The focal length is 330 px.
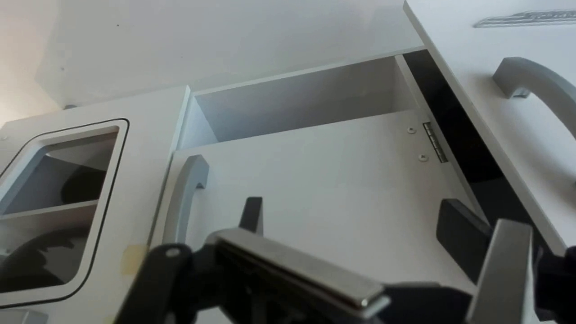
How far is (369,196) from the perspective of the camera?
0.800ft

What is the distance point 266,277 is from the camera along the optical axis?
91 millimetres

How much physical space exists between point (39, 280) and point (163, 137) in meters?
0.159

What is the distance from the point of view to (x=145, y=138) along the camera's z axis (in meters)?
0.346

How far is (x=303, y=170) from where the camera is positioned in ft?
0.894

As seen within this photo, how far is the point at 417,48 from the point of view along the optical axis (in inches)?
14.26

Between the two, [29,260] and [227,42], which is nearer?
[29,260]

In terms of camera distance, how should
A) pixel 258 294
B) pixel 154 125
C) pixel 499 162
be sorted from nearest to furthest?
pixel 258 294 < pixel 499 162 < pixel 154 125

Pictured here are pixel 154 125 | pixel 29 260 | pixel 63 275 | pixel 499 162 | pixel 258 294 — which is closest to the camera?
pixel 258 294

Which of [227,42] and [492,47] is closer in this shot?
[492,47]

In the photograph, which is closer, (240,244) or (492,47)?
(240,244)

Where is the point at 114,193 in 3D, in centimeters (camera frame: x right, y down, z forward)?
(-16.1, 2.7, 30.3)

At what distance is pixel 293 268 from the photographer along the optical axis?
0.084 meters

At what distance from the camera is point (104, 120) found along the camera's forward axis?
37.7cm

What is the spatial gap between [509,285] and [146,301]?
0.098 meters

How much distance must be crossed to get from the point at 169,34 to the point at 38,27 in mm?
154

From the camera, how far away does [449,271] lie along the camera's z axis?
0.653 ft

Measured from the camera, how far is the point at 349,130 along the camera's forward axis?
291 mm

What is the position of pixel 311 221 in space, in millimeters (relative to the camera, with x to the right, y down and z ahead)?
(16, 42, 240)

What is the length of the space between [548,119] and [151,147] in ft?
1.081

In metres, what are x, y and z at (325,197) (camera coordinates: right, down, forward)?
(0.027, 0.025, 0.251)

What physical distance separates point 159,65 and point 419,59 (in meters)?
0.325

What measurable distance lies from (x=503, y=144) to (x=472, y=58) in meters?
0.098
